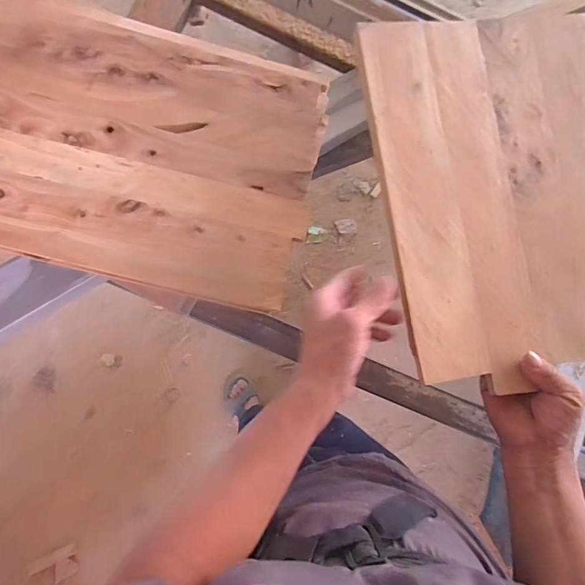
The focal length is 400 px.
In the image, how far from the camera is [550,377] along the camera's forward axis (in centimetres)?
40.0

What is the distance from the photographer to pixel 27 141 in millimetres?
456

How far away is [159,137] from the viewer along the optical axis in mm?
473

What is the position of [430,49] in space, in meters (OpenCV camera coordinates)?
(0.153, -0.269, 0.463)

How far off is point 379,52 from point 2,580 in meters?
1.725

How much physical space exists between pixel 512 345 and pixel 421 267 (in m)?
0.126

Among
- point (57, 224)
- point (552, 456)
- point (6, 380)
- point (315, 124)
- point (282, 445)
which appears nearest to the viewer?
point (282, 445)

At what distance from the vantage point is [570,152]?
466 mm

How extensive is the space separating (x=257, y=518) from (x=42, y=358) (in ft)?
4.047

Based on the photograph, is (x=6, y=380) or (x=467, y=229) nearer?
(x=467, y=229)

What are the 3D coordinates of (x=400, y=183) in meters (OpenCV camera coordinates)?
(0.114, -0.114, 0.435)

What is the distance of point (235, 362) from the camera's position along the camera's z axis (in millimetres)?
1370

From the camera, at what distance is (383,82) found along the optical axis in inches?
17.50

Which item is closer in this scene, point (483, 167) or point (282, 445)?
point (282, 445)

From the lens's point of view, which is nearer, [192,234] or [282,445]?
[282,445]

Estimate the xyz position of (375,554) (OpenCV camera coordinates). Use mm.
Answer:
(65, 204, 307)

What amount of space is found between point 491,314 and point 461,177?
0.152m

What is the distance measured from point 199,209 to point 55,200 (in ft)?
0.517

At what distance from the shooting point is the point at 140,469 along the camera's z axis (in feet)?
4.241

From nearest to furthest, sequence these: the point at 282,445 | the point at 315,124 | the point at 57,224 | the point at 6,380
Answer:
1. the point at 282,445
2. the point at 57,224
3. the point at 315,124
4. the point at 6,380

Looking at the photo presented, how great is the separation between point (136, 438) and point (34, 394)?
35.8 cm

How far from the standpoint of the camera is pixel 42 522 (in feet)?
4.153

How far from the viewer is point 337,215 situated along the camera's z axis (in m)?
1.529
